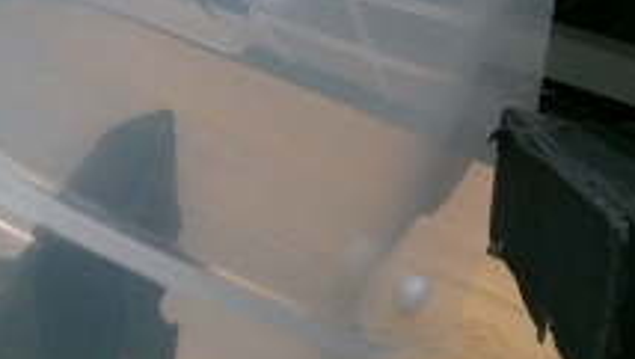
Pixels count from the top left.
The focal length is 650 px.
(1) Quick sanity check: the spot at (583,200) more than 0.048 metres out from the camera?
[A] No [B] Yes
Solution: B
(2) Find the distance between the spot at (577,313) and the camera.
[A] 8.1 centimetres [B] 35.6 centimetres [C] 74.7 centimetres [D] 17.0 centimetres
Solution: A
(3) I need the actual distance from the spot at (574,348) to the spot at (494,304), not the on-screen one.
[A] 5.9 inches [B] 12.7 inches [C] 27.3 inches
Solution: B
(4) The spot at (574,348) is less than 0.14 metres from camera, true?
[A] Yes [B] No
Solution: A
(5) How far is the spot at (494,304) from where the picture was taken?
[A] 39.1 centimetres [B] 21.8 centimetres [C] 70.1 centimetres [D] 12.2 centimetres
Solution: A
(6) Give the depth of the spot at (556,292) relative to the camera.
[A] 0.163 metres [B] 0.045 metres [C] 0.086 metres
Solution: C
